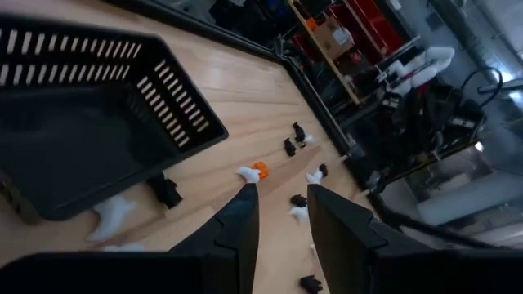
1. Give me the signed offset of the orange rounded decoration from the camera along each of the axes x right, y down, z forward, in inches.
(-0.2, 0.9, 13.8)
